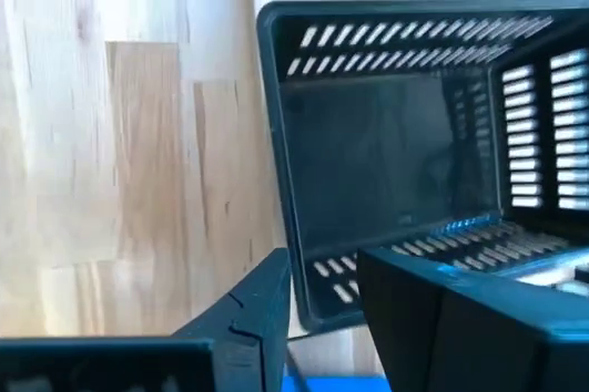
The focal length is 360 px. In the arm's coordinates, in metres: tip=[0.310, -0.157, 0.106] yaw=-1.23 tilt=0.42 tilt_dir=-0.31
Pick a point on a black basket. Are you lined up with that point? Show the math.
Black basket: at (435, 144)
Going straight down, the gripper lands at: (257, 225)
Offset right in the image: about 0.125 m
Offset up in the image: about 0.053 m
Image right, in the arm's axes = (cos(yaw), sin(yaw)) = (cos(-1.23), sin(-1.23)) = (0.334, -0.942)
Image up, in the arm's axes = (-sin(yaw), cos(yaw)) = (0.942, 0.334)
Move = offset right * image right + offset up * image up = 0.125 * (0.334, -0.942) + 0.053 * (0.942, 0.334) = (0.092, -0.100) m
Goal = tip + move = (0.310, -0.157) + (0.092, -0.100) = (0.402, -0.257) m
Length of the move = sqrt(0.092^2 + (-0.100)^2) = 0.136 m
Lined up (within 0.02 m)? 0.136 >= 0.02, so no
